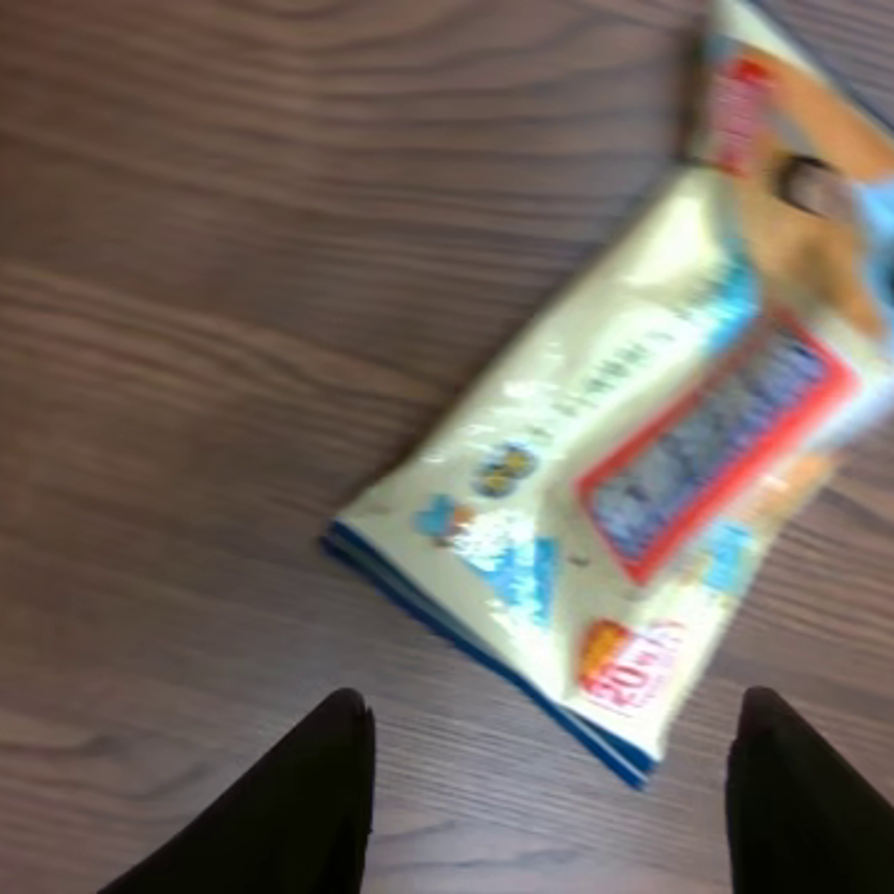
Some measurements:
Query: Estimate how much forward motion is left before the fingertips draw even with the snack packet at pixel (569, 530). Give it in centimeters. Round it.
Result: 14
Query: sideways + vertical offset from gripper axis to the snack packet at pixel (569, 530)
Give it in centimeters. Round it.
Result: 1 to the right and 6 down
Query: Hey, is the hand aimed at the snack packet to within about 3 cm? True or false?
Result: False.
